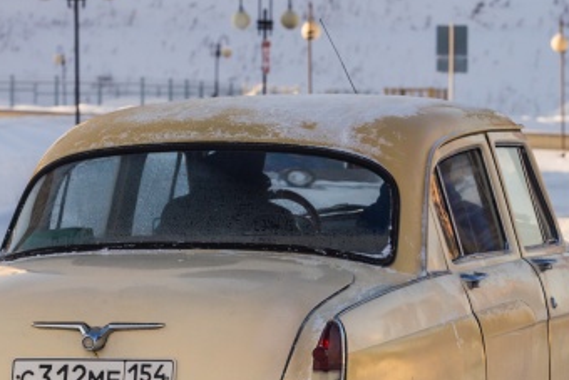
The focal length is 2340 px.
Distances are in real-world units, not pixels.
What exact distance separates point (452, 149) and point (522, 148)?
34.3 inches

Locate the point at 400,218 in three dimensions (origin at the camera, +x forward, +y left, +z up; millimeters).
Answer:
(7894, -393, -96)

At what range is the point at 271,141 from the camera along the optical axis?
809 cm

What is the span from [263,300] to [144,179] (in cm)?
116

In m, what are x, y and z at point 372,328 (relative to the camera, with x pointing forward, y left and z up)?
(7.15, -0.27, -0.43)

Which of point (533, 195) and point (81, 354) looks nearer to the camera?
point (81, 354)

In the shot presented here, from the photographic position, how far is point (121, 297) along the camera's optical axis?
7.25 metres

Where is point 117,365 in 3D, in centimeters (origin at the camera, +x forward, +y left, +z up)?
(714, 51, -54)

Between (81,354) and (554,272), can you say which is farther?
(554,272)

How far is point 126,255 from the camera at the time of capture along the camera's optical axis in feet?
25.7

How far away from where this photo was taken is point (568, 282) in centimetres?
887

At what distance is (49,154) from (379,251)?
4.68ft

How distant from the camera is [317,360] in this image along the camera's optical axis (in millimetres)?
6995

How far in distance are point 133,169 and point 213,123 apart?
329mm

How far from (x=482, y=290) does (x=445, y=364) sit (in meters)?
0.57

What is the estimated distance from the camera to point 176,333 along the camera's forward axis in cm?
712

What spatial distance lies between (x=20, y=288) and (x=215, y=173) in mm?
938

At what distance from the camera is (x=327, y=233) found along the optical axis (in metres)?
7.89

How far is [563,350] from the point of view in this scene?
28.5 feet

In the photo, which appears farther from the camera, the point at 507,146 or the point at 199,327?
the point at 507,146

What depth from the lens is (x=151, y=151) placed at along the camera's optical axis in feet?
27.1
